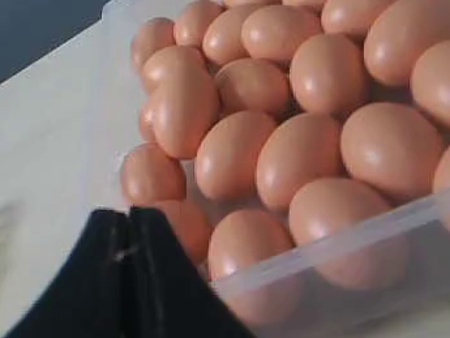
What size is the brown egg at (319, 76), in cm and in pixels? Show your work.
Actual size ≈ 4.1 cm
Edge pixels: (290, 76), (367, 76)
Size in pixels = 367 - 290 = 77 px
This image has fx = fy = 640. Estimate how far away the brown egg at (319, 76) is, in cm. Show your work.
Depth = focal length × actual size / size in pixels = 640 × 4.1 / 77 = 34.1 cm
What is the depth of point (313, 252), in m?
0.245
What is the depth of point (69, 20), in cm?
104.0
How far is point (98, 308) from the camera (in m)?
0.082
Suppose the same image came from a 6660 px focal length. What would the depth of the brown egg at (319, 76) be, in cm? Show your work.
Depth = focal length × actual size / size in pixels = 6660 × 4.1 / 77 = 354.6 cm
